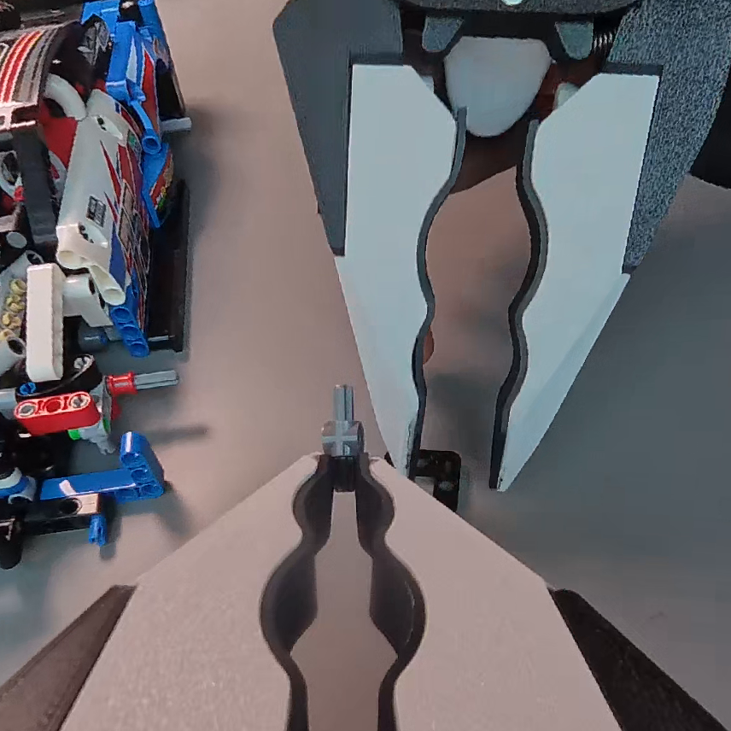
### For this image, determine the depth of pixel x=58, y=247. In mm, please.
Roughly 228 mm from the viewpoint.

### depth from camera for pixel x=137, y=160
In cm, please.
Somewhere near 29.1 cm.

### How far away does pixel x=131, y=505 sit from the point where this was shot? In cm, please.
It's about 21.3 cm away.

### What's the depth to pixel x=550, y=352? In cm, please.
18.1 cm or so.

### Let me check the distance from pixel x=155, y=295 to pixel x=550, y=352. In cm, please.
That's roughly 15.8 cm.

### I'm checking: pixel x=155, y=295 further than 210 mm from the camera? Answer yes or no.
yes

